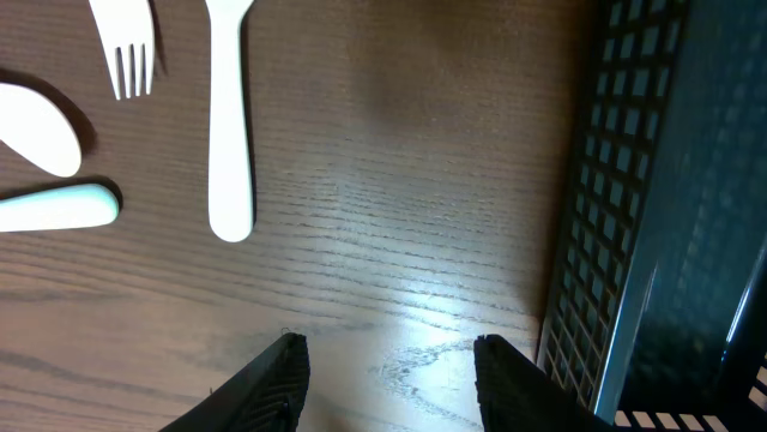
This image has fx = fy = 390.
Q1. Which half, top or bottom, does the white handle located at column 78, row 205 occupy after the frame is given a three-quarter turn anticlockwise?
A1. Top.

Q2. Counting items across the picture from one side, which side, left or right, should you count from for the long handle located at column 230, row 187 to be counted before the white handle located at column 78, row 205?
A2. Right.

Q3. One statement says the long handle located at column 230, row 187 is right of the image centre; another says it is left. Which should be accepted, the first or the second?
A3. The second.

